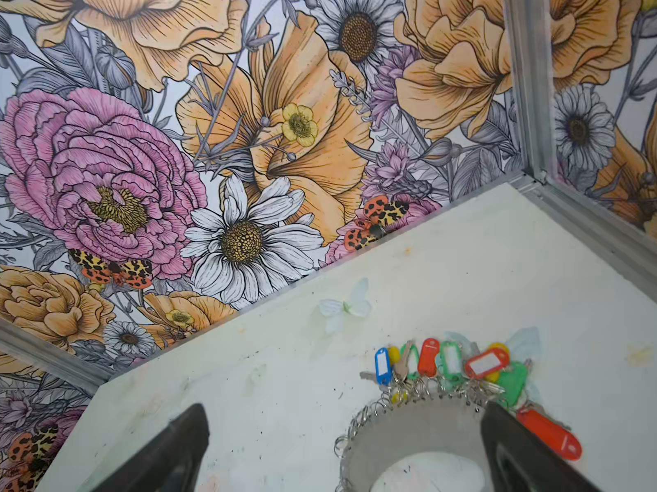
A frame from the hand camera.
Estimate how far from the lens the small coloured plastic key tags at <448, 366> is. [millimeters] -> 307mm
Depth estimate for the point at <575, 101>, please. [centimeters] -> 37cm
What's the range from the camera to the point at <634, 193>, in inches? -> 13in
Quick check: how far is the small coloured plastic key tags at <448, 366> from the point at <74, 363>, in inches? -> 38in
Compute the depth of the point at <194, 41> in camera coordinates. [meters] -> 0.41m
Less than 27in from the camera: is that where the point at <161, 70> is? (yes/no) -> Yes
